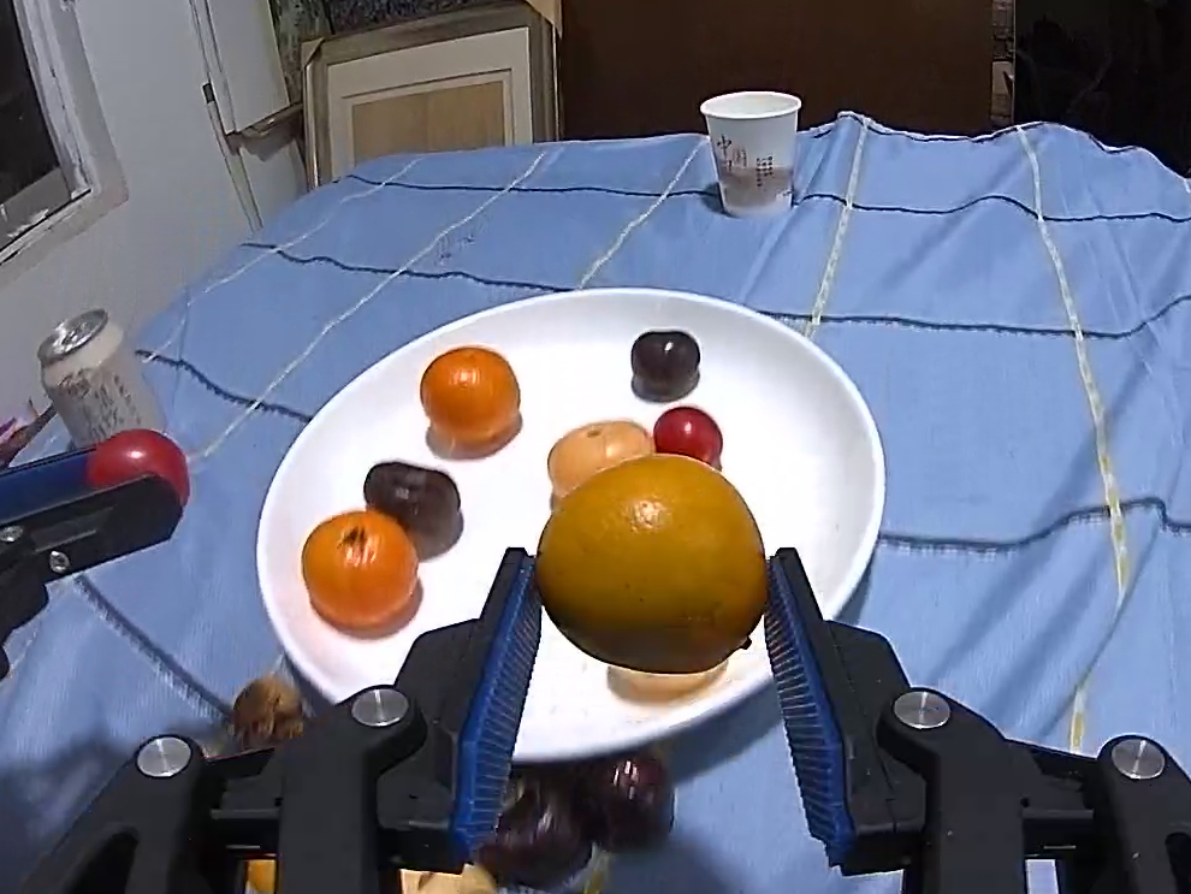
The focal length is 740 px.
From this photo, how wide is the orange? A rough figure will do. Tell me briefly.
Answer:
About 0.04 meters.
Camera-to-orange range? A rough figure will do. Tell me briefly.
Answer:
Depth: 0.11 meters.
